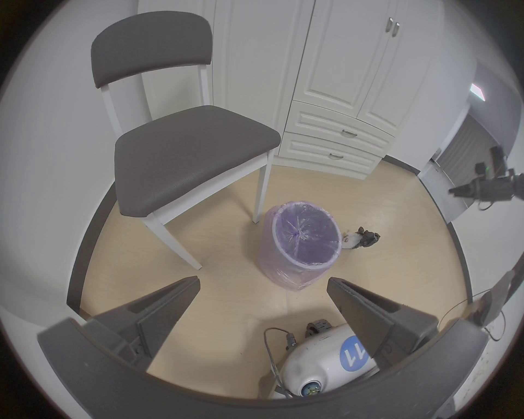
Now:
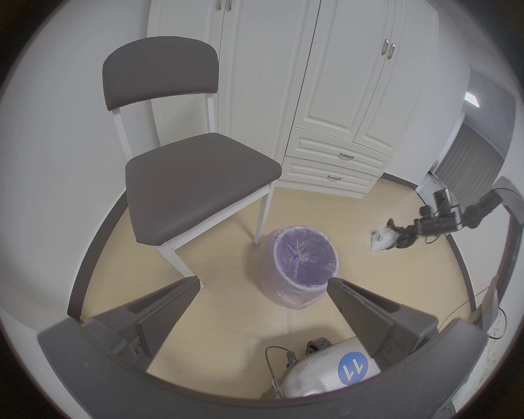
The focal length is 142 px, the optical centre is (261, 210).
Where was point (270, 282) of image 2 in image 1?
[269, 260]
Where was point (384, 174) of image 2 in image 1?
[386, 157]
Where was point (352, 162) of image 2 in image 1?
[355, 140]
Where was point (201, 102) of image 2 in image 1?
[194, 76]
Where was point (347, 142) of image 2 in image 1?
[350, 119]
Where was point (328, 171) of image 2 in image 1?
[329, 149]
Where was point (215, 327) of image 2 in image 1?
[213, 308]
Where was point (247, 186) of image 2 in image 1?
[242, 152]
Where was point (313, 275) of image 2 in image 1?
[314, 253]
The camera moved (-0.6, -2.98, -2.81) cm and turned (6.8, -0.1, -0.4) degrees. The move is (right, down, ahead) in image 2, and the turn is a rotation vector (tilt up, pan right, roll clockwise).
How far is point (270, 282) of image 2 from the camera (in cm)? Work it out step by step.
Match in image 1: (269, 260)
Lens distortion: small
Corrected for the turn = (269, 260) rotated by (-6.8, 0.1, 0.4) degrees = (269, 280)
Shift in y = 280 - 282 = -2 px, too small to triangulate
Depth by eye ≈ 43.6 cm
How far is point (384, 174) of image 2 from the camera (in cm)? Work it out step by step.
Match in image 1: (386, 157)
Lens distortion: too large to triangulate
Depth by eye ≈ 148.3 cm
